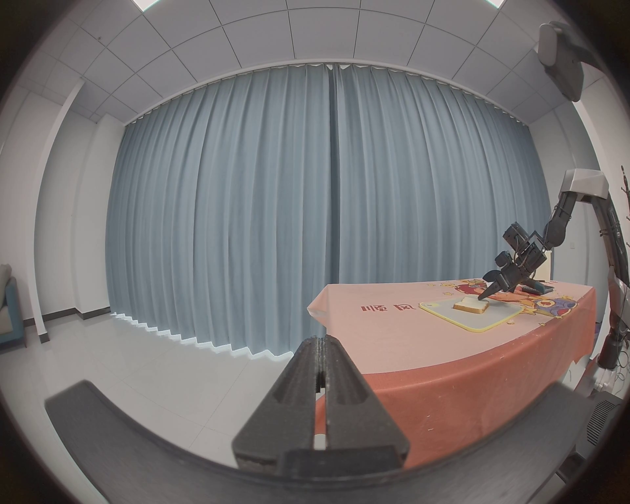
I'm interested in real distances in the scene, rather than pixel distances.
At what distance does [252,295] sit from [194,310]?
1.932ft

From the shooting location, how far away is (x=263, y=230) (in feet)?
4.165

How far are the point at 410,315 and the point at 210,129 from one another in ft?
6.535

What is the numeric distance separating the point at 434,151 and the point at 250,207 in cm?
160.0

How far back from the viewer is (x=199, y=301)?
49.73 inches

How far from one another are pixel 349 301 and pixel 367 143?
1.234 metres

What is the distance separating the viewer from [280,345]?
1268 millimetres

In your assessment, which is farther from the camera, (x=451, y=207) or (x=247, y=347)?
(x=247, y=347)

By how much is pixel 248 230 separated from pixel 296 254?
40.8cm

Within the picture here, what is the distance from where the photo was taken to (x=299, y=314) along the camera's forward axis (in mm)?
1220

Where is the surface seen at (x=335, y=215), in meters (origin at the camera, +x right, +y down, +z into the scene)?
(0.149, -0.267, 1.206)

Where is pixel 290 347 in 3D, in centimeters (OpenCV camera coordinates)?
(-20.0, 77.8, 128.2)

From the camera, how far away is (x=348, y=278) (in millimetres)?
1192

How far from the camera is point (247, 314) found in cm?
125.9

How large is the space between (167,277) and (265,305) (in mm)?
989

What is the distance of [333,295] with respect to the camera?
22.32 inches

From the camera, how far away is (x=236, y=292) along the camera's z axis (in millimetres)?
1270

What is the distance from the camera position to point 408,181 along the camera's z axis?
1179 millimetres

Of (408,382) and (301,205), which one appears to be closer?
(408,382)

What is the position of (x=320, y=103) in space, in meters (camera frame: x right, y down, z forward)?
(0.046, -1.290, 1.190)
